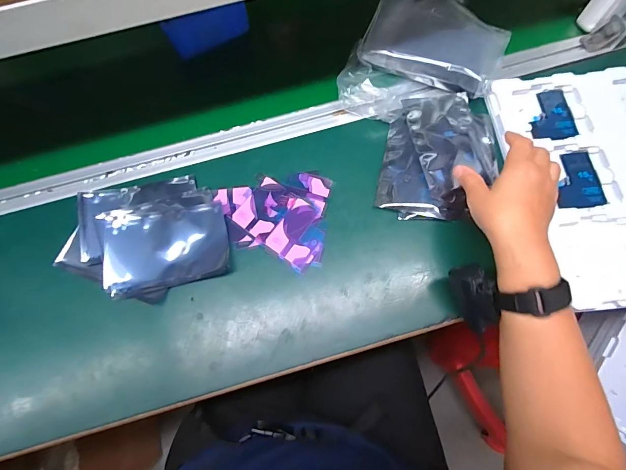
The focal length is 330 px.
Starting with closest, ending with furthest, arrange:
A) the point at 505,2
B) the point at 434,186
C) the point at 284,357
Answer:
the point at 284,357 < the point at 434,186 < the point at 505,2

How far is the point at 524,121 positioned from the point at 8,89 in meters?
0.927

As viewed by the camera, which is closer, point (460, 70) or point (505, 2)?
point (460, 70)

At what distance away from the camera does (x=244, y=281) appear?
0.406m

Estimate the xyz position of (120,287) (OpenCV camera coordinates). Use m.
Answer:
(-0.229, 0.063, 0.388)

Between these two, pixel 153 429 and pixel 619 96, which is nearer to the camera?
pixel 619 96

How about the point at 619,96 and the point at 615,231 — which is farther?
the point at 619,96

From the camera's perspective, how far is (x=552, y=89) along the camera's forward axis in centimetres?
45.8

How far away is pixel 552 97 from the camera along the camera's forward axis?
458 mm

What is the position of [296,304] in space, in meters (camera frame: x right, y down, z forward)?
(-0.019, 0.084, 0.393)

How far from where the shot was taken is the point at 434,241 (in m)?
0.409

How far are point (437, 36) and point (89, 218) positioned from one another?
1.715ft

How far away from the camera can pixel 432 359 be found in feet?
3.137

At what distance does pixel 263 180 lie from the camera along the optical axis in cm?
44.1

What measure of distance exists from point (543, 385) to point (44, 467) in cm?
115.4

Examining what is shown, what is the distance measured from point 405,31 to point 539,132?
234 millimetres

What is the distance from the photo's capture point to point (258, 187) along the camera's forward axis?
0.438 meters

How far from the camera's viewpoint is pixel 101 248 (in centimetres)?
40.0

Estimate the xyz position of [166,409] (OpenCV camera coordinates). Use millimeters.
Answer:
(-161, 192, 360)

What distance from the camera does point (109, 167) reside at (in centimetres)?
46.4

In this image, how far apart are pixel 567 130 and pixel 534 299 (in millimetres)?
277

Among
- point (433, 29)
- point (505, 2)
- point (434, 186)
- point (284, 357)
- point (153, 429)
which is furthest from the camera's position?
point (153, 429)

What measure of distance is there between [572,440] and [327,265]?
278 mm
